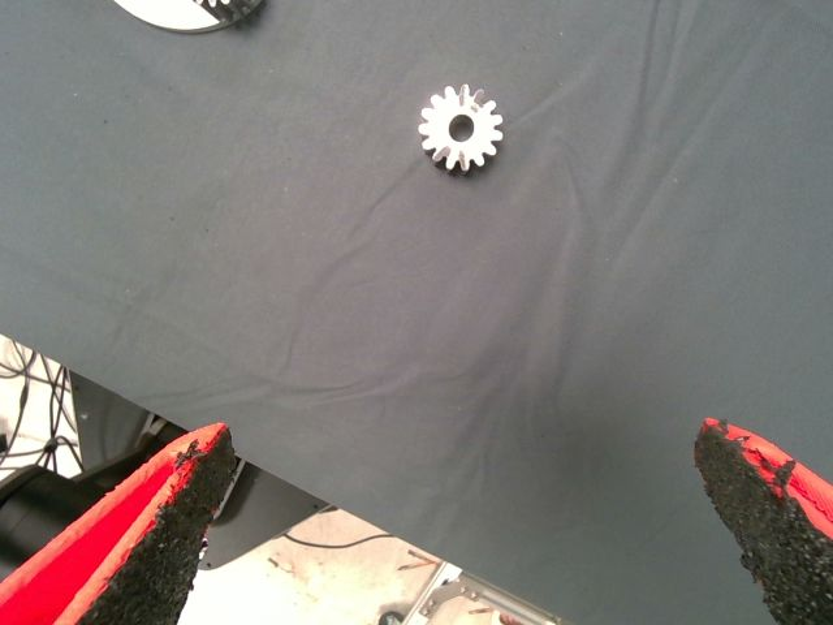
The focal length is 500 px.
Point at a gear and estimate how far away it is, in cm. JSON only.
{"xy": [461, 133], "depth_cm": 32.0}
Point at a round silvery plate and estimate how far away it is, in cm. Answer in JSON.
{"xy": [186, 22], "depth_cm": 32.0}
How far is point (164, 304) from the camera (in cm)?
35.9
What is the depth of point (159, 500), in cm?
7.5
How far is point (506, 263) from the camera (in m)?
0.351
